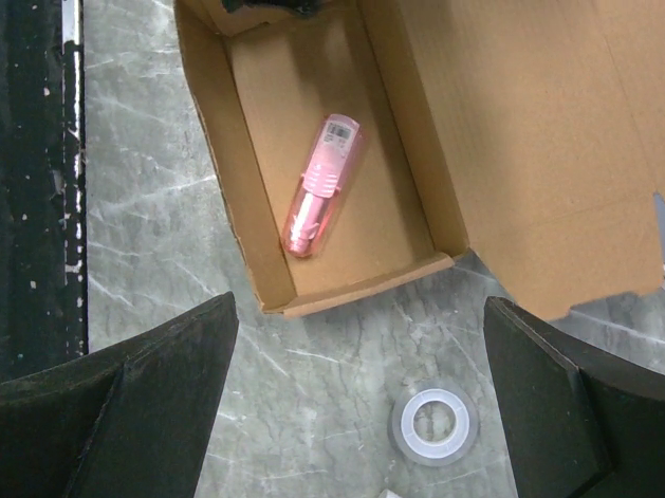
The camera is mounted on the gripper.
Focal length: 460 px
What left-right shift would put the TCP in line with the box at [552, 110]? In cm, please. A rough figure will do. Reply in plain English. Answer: The horizontal offset in the image from the tool tip to the box at [552, 110] is 9 centimetres to the right.
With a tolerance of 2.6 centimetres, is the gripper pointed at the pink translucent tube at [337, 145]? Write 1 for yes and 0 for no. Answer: 0
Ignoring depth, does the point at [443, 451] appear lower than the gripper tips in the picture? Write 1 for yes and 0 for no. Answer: 1.
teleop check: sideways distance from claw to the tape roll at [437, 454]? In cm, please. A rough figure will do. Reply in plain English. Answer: The left/right gap between the gripper fingers and the tape roll at [437, 454] measures 4 centimetres to the right.
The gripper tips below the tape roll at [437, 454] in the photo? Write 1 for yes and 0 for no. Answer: 0.
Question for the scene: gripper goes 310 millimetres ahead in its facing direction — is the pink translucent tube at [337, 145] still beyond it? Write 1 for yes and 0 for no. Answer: 0
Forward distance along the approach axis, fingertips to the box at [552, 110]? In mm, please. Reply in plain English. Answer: In the gripper's forward direction, the gap from the tips to the box at [552, 110] measures 105 millimetres.
